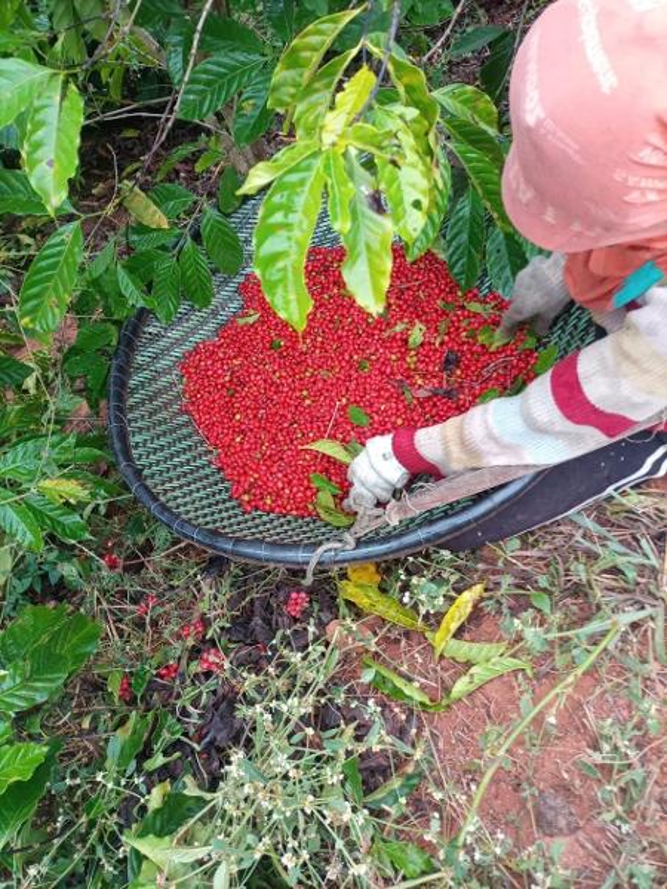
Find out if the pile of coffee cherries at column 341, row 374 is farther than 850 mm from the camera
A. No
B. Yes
B. Yes
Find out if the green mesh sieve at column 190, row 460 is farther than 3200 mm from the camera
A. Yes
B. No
B. No
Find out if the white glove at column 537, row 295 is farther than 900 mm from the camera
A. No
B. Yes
B. Yes
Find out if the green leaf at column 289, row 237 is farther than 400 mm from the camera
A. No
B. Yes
B. Yes
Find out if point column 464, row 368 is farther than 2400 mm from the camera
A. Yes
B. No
B. No
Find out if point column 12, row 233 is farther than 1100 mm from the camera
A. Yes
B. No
A. Yes
